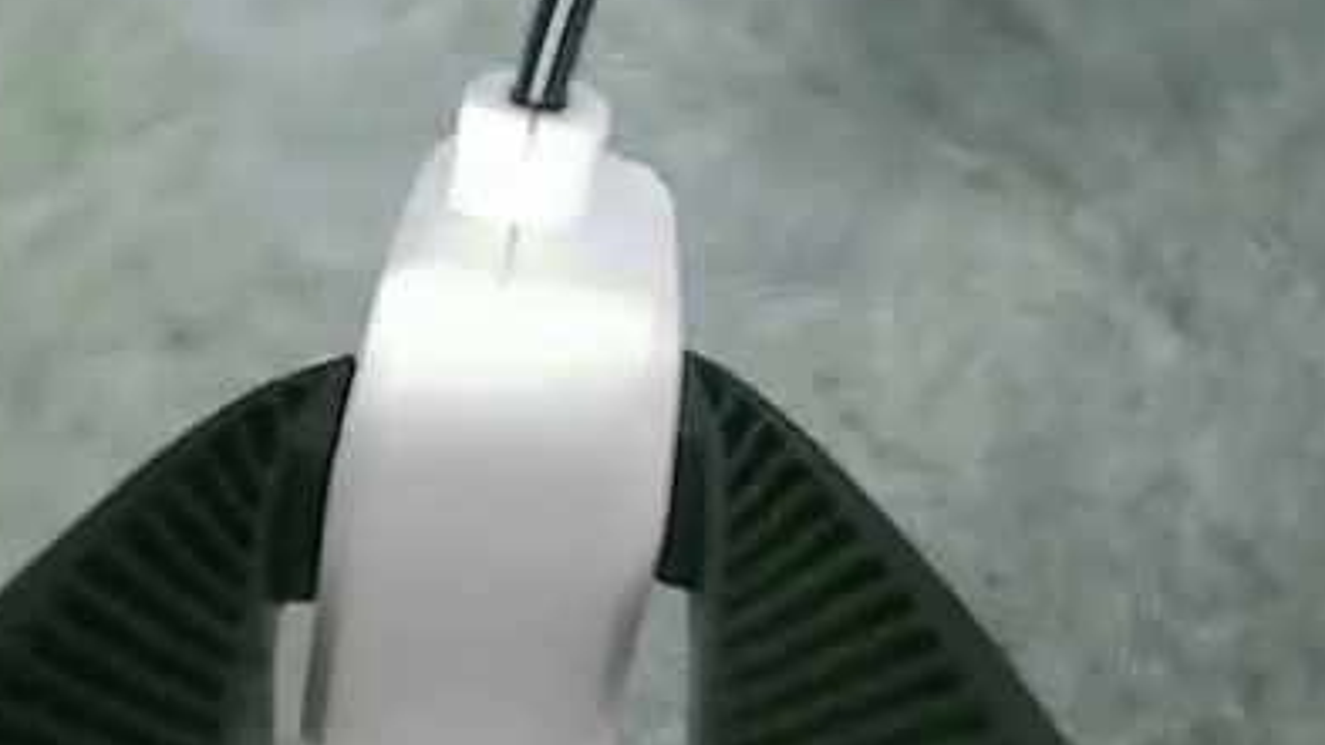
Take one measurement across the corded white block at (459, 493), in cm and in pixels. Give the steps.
True size: about 2.6 cm
Endpoints: (331, 469), (666, 532)
Size in the image = sqrt((666 - 331)^2 + (532 - 469)^2) = 341 px
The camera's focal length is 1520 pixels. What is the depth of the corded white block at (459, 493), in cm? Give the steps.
Distance = focal length * true size / size in the image = 1520 * 2.6 / 341 = 11.6 cm
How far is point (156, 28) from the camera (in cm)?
20.4
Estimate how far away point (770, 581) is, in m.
0.10
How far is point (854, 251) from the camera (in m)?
0.22
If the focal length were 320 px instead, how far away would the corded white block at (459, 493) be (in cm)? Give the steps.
Distance = focal length * true size / size in the image = 320 * 2.6 / 341 = 2.4 cm
